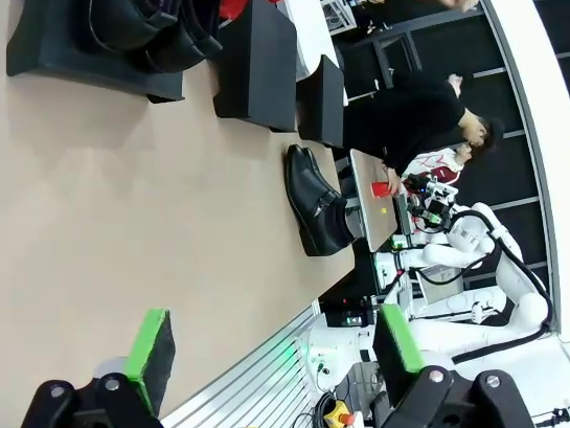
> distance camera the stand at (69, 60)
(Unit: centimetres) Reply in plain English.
From the viewpoint of this photo, the stand at (69, 60) is 29.9 centimetres away.
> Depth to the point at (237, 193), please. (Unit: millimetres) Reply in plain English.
From the viewpoint of this photo, the point at (237, 193) is 729 millimetres away.
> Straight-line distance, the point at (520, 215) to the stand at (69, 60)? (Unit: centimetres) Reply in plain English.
In the real scene, the point at (520, 215) and the stand at (69, 60) are separated by 526.1 centimetres, point to point.
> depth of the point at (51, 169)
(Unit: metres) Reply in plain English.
From the lens, the point at (51, 169) is about 0.337 metres away.
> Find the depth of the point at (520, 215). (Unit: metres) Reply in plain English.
The estimated depth of the point at (520, 215) from the camera is 4.373 metres.
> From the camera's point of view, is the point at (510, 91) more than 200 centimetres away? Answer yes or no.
yes
